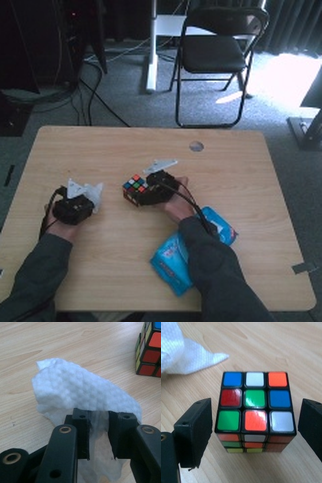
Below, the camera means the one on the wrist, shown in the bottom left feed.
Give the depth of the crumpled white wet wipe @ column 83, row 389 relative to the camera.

about 3.4 in

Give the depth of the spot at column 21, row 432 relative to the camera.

about 5.4 in

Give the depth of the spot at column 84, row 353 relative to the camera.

about 7.5 in

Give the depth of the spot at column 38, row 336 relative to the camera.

about 8.5 in

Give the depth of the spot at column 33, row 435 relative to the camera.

about 5.3 in

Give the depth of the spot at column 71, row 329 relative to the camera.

about 8.7 in

